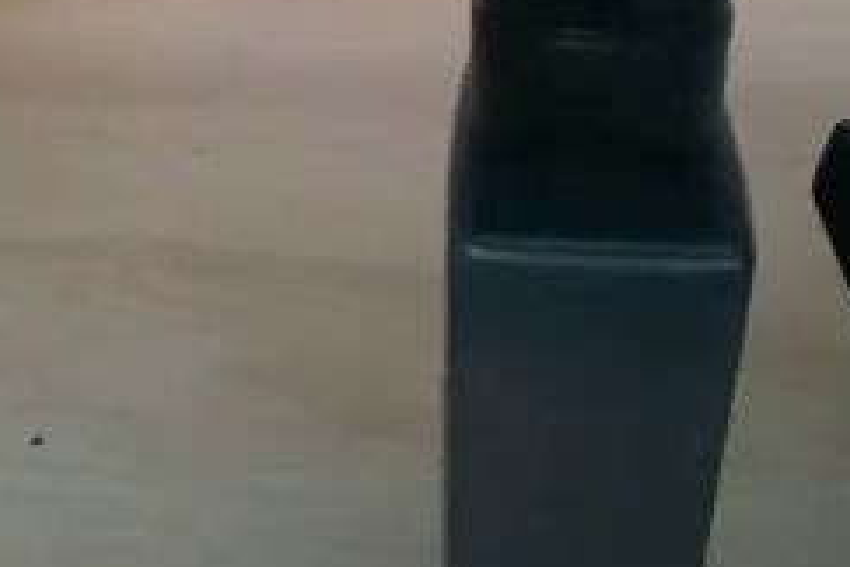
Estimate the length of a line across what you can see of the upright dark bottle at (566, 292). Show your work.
True size ≈ 3.2 cm
Edge pixels: (445, 292), (750, 292)
Size in pixels = 750 − 445 = 305 px
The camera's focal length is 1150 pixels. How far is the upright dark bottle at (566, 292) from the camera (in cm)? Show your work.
Distance = focal length × true size ÷ size in pixels = 1150 × 3.2 ÷ 305 = 12.1 cm
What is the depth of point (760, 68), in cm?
39.4
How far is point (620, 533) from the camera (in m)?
0.144
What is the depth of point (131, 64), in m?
0.435
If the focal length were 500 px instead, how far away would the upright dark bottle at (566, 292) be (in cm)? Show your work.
Distance = focal length × true size ÷ size in pixels = 500 × 3.2 ÷ 305 = 5.2 cm
